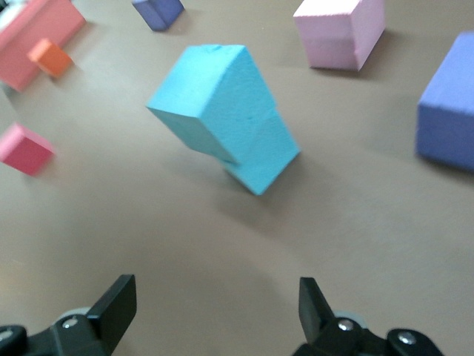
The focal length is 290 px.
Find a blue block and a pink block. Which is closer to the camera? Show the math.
Blue block: pixel (215, 100), depth ≈ 18.9 cm
Pink block: pixel (25, 151), depth ≈ 50.6 cm
Comparison: 18.9 < 50.6
Answer: blue block
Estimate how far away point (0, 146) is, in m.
0.510
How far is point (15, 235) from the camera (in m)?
0.455
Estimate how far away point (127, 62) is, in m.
0.585
